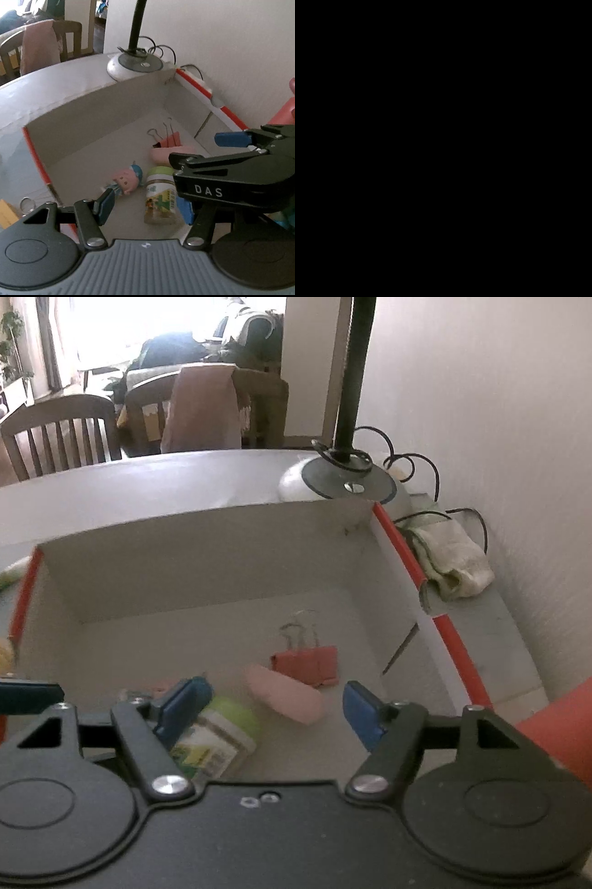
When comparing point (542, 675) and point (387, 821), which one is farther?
point (542, 675)

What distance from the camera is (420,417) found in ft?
1.803

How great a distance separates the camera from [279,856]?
3.9 centimetres

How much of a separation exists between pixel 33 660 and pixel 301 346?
193.5 cm

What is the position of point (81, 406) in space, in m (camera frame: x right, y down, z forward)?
(-0.566, -0.519, 0.684)

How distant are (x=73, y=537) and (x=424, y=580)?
0.819 feet

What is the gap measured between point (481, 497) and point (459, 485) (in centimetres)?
5.7

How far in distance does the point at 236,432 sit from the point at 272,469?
1.651 feet

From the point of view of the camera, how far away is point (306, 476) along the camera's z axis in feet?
1.354

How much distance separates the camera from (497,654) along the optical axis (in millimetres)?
308

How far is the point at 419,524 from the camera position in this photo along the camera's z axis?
400 mm

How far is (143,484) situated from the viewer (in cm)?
43.0

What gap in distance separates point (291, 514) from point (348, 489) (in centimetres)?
17.5

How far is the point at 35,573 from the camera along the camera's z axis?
189 mm

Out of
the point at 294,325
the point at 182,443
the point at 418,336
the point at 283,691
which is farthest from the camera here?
the point at 294,325

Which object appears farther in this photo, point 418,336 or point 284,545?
point 418,336

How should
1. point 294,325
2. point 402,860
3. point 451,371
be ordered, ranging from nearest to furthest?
point 402,860 → point 451,371 → point 294,325

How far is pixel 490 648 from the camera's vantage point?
12.26 inches

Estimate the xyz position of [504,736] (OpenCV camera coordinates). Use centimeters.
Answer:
(5.5, 3.6, 7.0)

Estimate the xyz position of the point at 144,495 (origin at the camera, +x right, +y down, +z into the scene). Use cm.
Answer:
(-20.1, -13.4, 41.2)

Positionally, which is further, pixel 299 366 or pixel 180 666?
pixel 299 366

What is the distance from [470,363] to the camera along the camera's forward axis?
0.380m

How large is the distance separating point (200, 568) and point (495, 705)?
0.972ft
